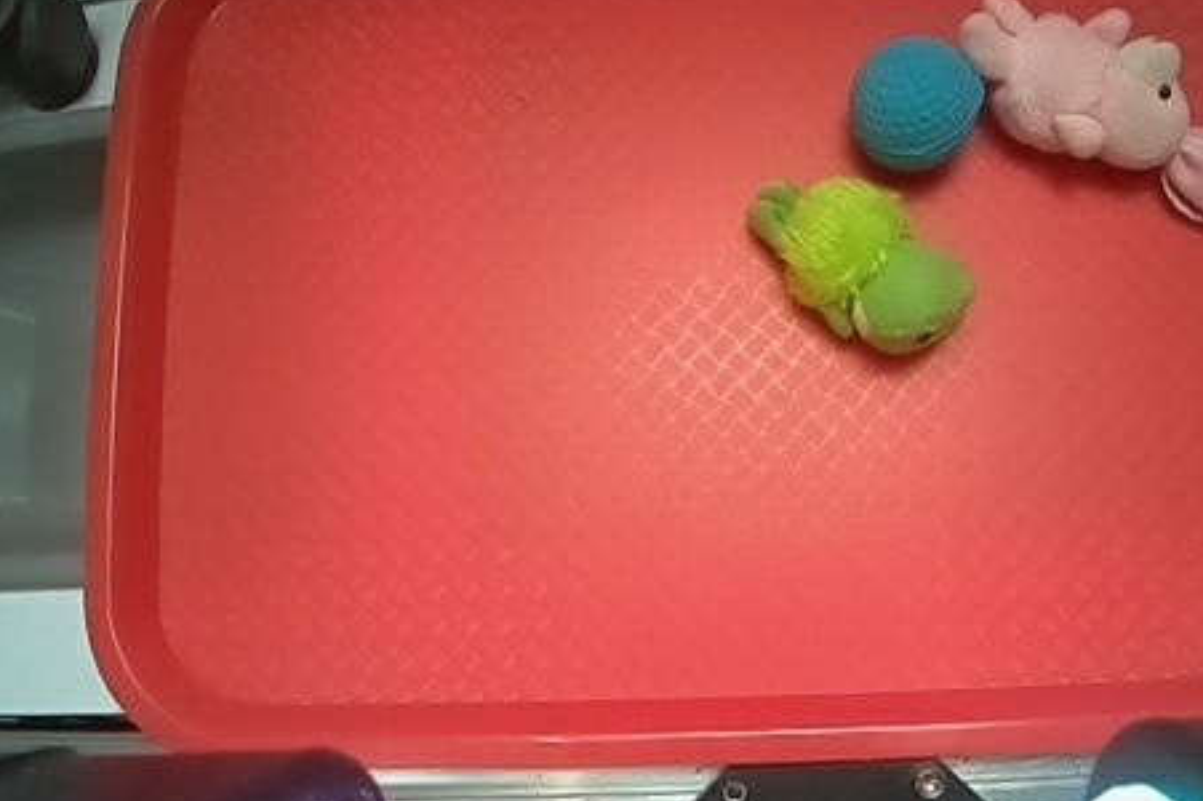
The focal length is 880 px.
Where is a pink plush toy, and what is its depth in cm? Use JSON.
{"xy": [1092, 94], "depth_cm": 27.2}
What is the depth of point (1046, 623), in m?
0.283
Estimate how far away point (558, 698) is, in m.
0.287
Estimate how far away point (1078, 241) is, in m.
0.295
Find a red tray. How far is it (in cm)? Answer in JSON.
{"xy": [708, 666], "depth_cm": 28.6}
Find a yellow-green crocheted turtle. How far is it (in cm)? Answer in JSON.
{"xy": [865, 262], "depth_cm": 26.9}
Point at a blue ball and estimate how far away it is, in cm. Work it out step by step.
Pixel: (916, 100)
Opposite edges: (893, 170), (937, 39)
Span in pixels = √((937 - 893)² + (170 - 39)²) = 138 px
Actual span ≈ 4.3 cm
Depth = focal length · actual span / span in pixels = 880 · 4.3 / 138 = 27.4 cm
